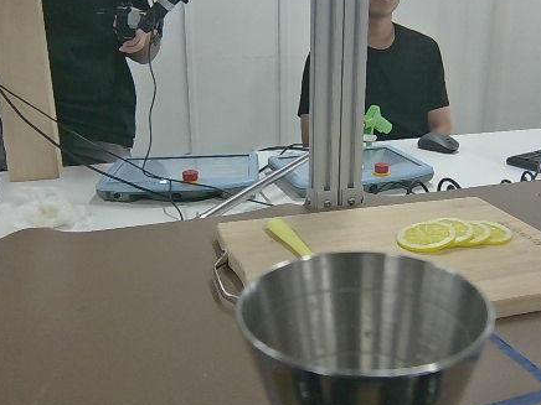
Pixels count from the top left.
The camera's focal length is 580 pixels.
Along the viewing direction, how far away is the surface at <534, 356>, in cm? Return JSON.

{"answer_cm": 42}

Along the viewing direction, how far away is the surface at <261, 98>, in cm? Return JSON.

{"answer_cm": 266}

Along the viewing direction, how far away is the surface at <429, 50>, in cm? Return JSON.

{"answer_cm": 179}

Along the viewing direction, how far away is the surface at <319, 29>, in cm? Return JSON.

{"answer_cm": 64}

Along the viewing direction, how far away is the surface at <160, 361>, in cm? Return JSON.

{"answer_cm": 43}

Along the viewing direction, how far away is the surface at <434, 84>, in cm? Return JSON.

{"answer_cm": 180}

